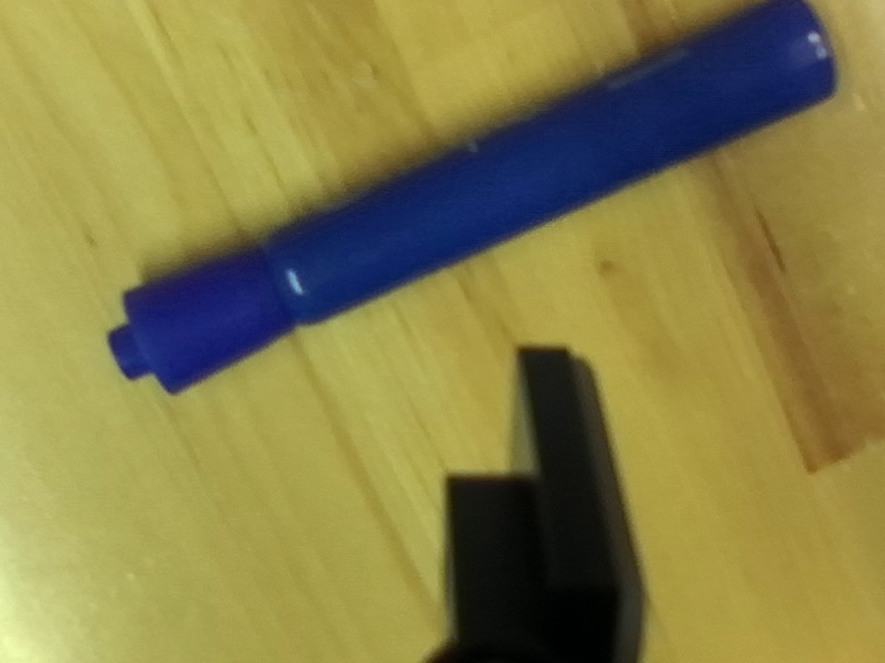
Longest side of the blue marker at pixel column 506, row 193 — how long in cm? Reply in plain English.
Answer: Physically, the blue marker at pixel column 506, row 193 is about 11.9 centimetres in length.
Let's figure out how wide the blue marker at pixel column 506, row 193 is. (Unit: cm) Reply in plain English.
Answer: To grasp the blue marker at pixel column 506, row 193, the gripper must open about 1.6 centimetres.
